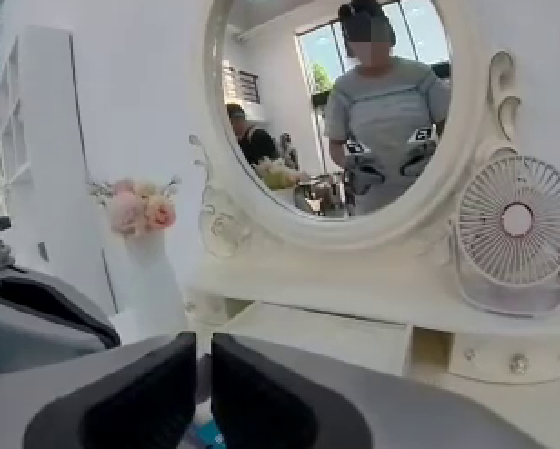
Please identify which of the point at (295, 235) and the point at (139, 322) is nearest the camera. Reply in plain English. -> Depth-wise, of the point at (295, 235) and the point at (139, 322), the nearer is the point at (139, 322).
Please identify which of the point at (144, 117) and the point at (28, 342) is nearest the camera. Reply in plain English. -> Depth-wise, of the point at (144, 117) and the point at (28, 342), the nearer is the point at (28, 342).
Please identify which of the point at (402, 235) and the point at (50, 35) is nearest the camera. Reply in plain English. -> Depth-wise, of the point at (402, 235) and the point at (50, 35), the nearer is the point at (402, 235).
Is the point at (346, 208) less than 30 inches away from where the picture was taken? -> Yep.
